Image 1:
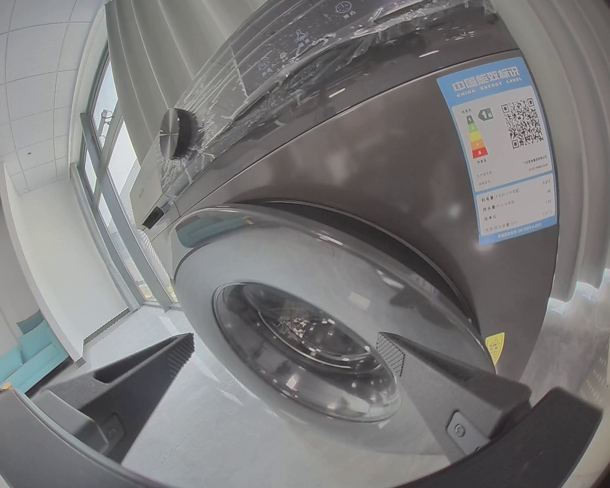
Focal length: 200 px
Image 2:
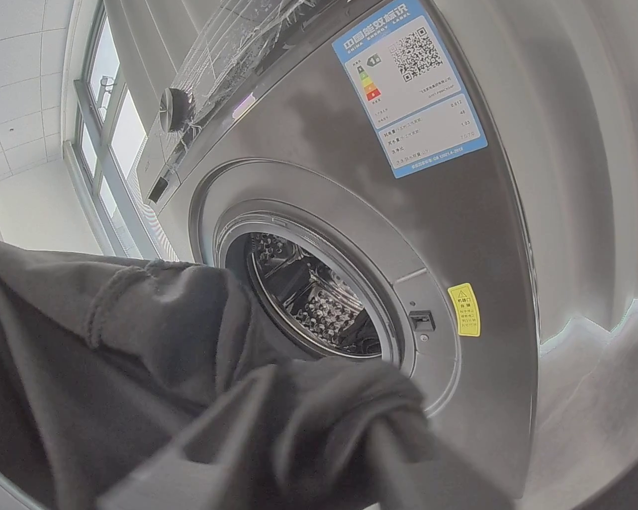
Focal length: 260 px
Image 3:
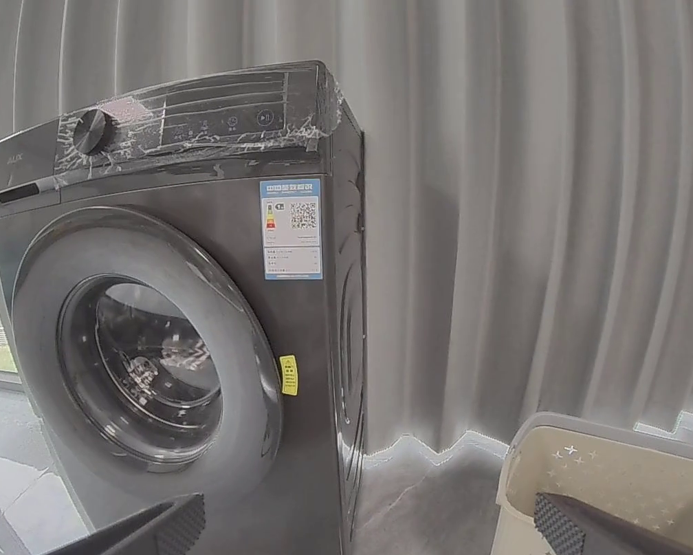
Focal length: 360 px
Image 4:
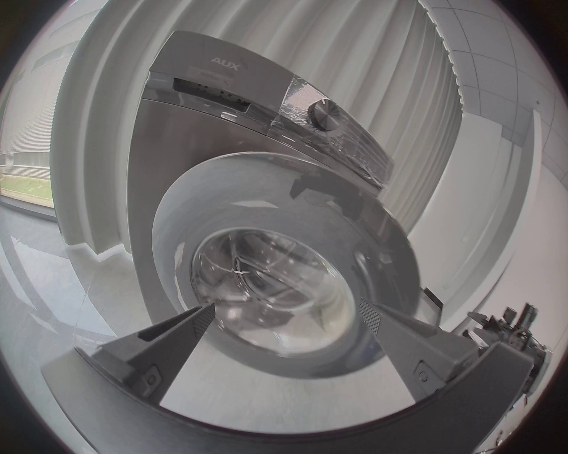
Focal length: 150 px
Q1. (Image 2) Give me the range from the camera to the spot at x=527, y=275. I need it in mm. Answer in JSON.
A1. {"result_mm": 156}

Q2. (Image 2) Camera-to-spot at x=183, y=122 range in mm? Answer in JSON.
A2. {"result_mm": 271}

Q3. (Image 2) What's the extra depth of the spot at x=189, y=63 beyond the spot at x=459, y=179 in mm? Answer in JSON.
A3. {"result_mm": 81}

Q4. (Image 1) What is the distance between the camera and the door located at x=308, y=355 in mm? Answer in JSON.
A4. {"result_mm": 407}

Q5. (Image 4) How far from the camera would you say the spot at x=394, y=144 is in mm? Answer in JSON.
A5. {"result_mm": 874}

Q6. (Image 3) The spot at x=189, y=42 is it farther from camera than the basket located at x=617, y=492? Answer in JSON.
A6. {"result": true}

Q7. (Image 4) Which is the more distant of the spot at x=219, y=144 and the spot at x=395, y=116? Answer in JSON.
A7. {"result": "spot at x=395, y=116"}

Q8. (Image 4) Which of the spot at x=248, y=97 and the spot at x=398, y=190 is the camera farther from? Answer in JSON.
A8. {"result": "spot at x=398, y=190"}

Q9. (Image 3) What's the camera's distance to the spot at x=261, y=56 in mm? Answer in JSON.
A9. {"result_mm": 792}

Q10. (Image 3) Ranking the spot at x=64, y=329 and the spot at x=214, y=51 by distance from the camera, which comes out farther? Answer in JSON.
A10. {"result": "spot at x=214, y=51"}

